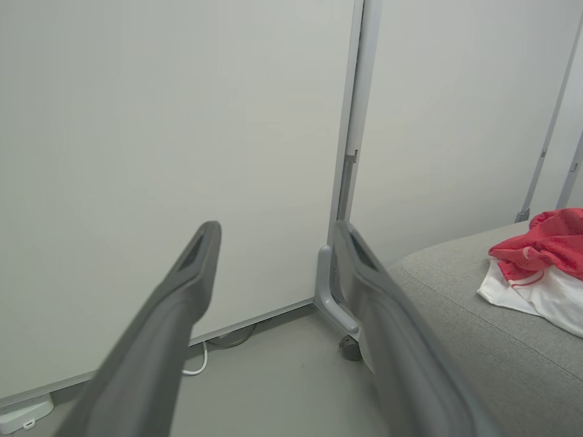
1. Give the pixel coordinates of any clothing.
[577, 266]
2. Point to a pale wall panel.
[79, 152]
